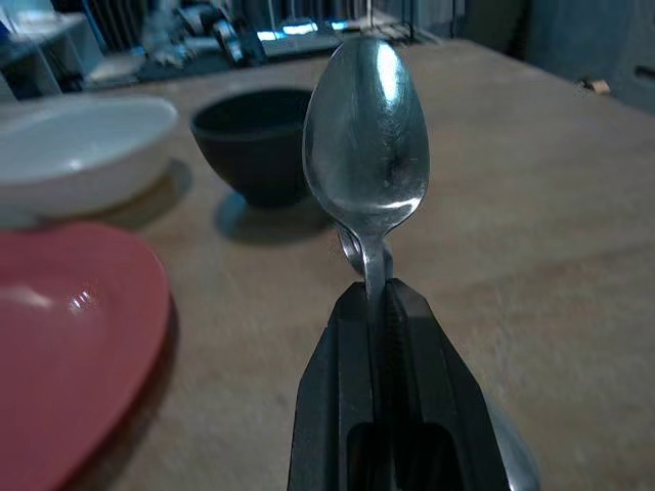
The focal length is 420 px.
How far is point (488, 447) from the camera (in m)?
0.062
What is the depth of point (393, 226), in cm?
12.3
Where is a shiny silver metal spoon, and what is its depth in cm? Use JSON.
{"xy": [364, 145], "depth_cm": 12.6}
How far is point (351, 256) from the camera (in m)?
0.122
